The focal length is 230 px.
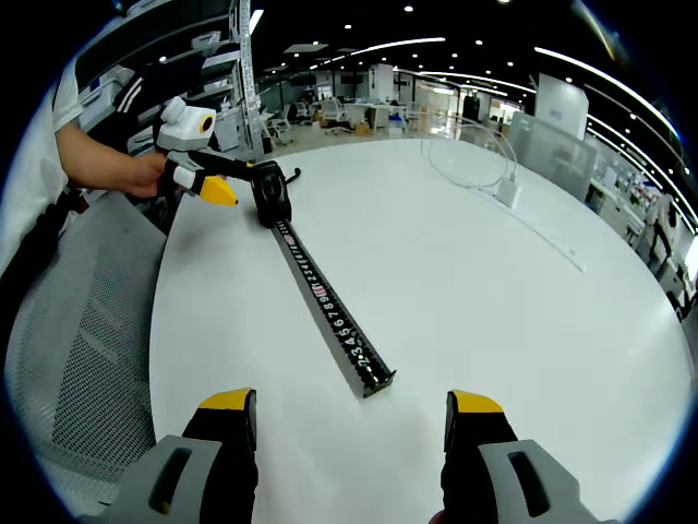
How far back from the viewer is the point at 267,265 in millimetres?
247

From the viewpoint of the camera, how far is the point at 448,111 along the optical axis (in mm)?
4304

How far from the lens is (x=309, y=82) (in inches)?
161.32

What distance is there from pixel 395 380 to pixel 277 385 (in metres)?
0.089

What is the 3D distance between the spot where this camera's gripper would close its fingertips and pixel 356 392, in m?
0.034

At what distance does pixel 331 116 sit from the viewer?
4.212m

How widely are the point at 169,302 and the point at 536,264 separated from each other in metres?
0.472

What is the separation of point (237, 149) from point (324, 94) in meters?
5.081

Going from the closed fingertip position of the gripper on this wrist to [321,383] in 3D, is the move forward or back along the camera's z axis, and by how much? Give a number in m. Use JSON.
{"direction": "forward", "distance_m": 0.032}

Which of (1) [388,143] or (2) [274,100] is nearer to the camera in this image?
(1) [388,143]

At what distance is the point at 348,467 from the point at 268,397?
7.7 cm

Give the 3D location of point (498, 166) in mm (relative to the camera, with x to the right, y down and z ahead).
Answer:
(452, -345, 550)

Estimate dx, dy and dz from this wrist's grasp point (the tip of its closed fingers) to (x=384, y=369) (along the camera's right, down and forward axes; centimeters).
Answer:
(1.8, 0.3, 2.7)

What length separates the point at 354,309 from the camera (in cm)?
20.5

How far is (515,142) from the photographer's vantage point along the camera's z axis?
78.7 cm

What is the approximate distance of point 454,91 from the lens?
3.904 metres

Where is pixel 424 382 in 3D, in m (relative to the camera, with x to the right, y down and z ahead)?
(0.054, 0.079, 0.156)

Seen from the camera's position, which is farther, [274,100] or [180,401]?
[274,100]

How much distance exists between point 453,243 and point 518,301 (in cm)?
10.9

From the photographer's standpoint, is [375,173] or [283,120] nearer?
[375,173]

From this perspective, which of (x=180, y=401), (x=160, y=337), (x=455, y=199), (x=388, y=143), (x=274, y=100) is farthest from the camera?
(x=274, y=100)

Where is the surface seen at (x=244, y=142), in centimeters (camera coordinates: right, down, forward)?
(-64.7, -81.1, 110.1)

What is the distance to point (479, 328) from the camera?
0.610 feet

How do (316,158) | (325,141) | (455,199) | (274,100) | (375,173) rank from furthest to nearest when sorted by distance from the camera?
(274,100)
(325,141)
(316,158)
(375,173)
(455,199)

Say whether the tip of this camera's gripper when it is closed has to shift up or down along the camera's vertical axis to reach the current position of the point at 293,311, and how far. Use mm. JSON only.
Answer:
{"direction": "up", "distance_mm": 31}

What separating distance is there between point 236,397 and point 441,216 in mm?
327

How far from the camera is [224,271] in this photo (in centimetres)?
24.3
